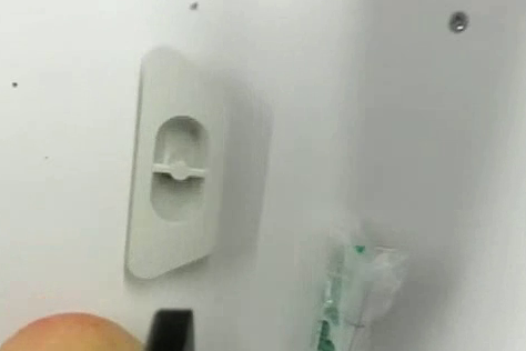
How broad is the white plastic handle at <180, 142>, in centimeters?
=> 3 centimeters
